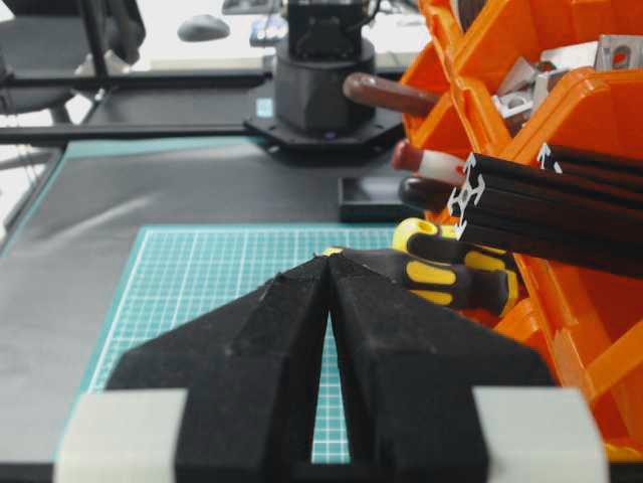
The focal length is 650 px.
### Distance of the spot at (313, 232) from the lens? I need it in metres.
0.59

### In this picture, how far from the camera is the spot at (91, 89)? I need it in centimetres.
93

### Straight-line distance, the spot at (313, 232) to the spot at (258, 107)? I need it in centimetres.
25

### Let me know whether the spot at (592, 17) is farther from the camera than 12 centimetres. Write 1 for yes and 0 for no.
1

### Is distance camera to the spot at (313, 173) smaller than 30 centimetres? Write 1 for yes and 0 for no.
0

